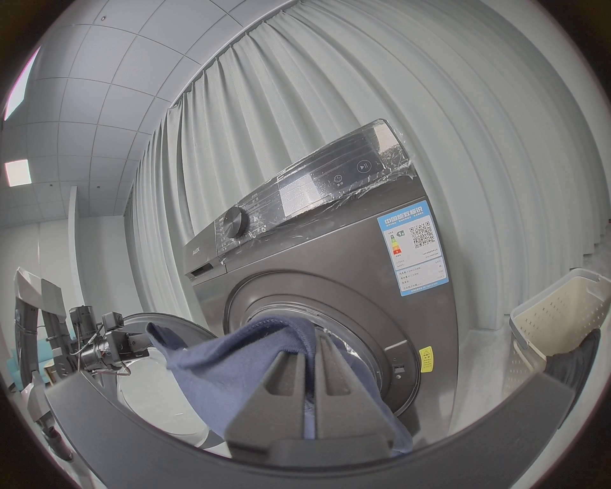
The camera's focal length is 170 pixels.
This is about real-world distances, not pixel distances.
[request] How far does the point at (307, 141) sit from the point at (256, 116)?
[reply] ~43.9cm.
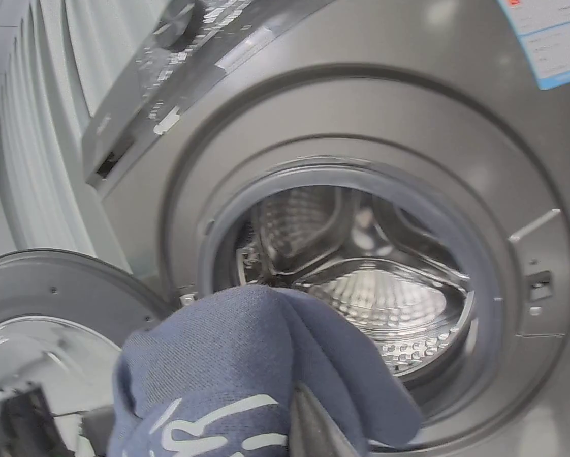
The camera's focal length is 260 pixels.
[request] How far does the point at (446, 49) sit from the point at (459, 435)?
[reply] ~37.1cm.
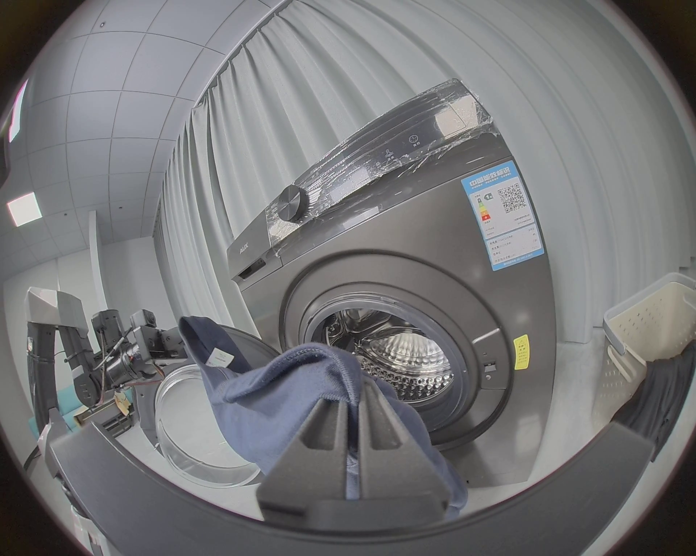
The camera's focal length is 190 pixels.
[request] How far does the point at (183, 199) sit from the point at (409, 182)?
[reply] ~214.9cm.
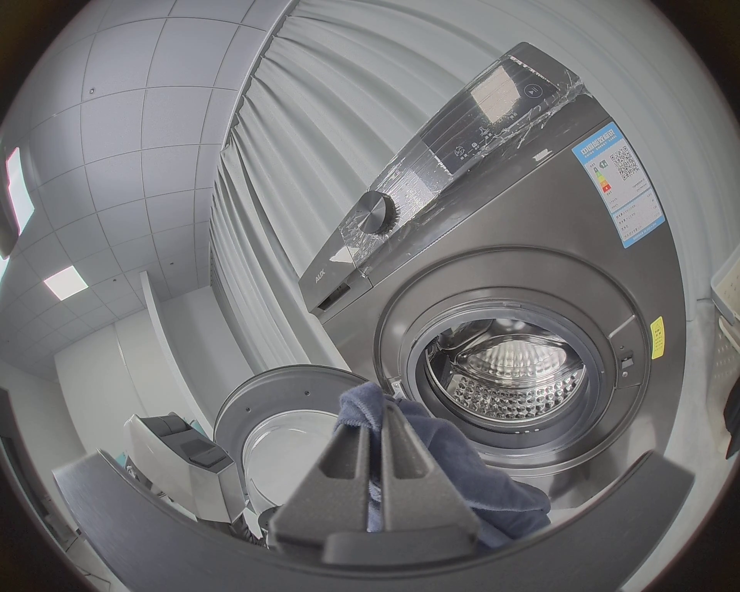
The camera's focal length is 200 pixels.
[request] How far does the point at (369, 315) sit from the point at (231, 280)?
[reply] ~247.0cm.
